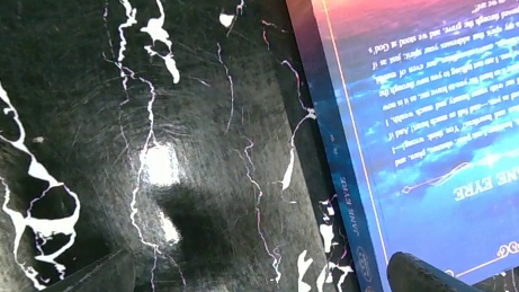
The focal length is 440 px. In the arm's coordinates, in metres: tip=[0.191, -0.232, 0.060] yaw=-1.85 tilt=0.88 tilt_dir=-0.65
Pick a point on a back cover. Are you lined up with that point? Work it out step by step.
Back cover: at (457, 47)
Going straight down, the gripper lands at: (219, 245)
Gap right in the image: about 0.103 m
Gap up in the image: about 0.092 m
Image right, in the arm's axes = (cos(yaw), sin(yaw)) = (cos(-1.85), sin(-1.85)) = (-0.276, -0.961)
Image up, in the arm's axes = (-sin(yaw), cos(yaw)) = (0.961, -0.276)
Move = gap right * image right + gap up * image up = 0.103 * (-0.276, -0.961) + 0.092 * (0.961, -0.276) = (0.060, -0.124) m
New position = tip + move = (0.191, -0.232) + (0.060, -0.124) = (0.251, -0.356) m
Distance to move = sqrt(0.060^2 + (-0.124)^2) = 0.138 m
Lined up (within 0.02 m)? 0.138 >= 0.02, so no
